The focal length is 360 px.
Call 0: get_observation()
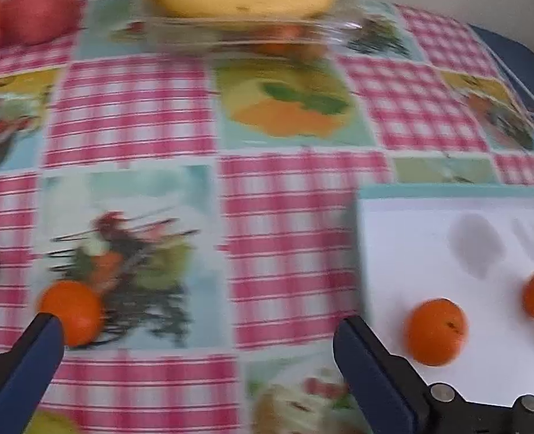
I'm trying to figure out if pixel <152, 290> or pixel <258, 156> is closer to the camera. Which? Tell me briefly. Pixel <152, 290> sits closer.
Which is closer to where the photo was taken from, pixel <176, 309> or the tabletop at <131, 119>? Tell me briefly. That would be pixel <176, 309>.
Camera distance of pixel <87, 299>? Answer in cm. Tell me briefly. I'd say 16.4 cm.
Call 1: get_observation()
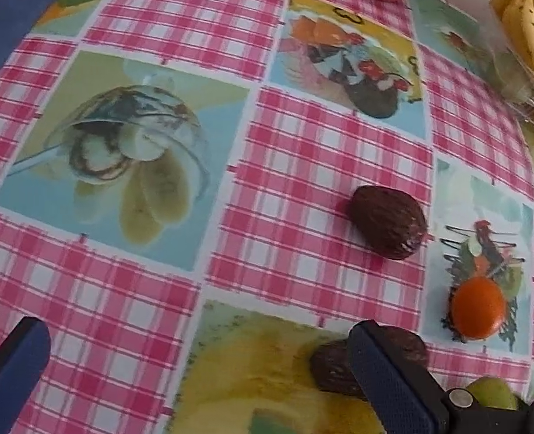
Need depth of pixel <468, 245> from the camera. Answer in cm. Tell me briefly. Approximately 21.5 cm.
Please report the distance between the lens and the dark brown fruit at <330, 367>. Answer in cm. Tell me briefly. Close to 14.8 cm.
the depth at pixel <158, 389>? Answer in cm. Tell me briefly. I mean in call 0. It's about 17.1 cm away.
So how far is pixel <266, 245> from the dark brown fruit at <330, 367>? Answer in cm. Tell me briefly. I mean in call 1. Straight line: 6.8 cm.
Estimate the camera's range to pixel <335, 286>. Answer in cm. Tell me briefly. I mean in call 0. Roughly 21.5 cm from the viewpoint.
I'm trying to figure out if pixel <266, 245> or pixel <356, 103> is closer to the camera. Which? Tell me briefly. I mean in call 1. Pixel <266, 245> is in front.
